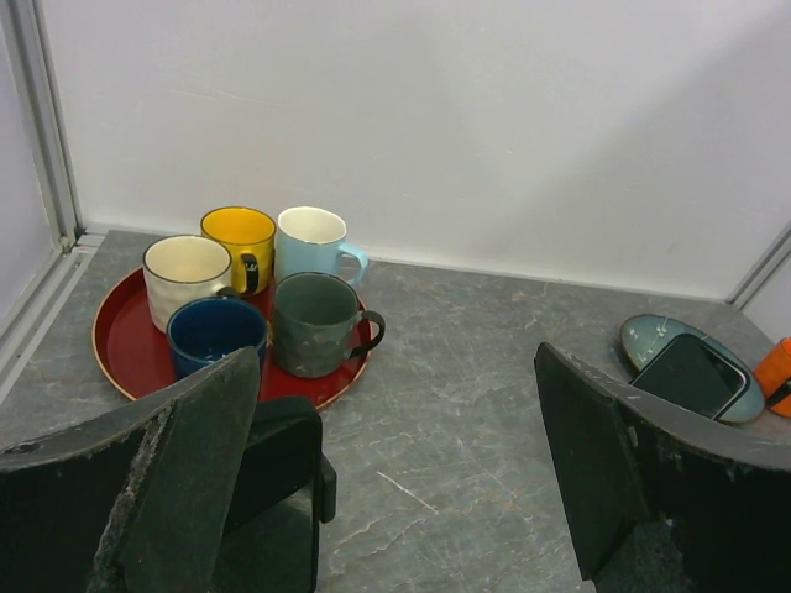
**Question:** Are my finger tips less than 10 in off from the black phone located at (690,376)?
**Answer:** no

